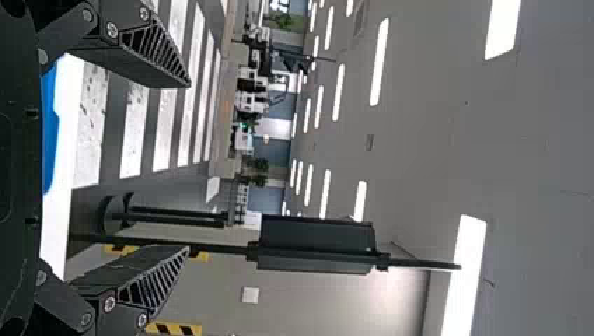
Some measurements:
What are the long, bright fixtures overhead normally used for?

They are normally used to illuminate an indoor space.

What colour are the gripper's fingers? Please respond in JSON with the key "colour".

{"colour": "black"}

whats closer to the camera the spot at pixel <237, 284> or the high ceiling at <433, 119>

The spot at pixel <237, 284>

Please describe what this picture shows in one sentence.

The picture shows a sideways view of a large indoor space with rows of ceiling lights, a striped floor and equipment in the background, with a robotic gripper and a dark box-like object on a pole in the foreground.

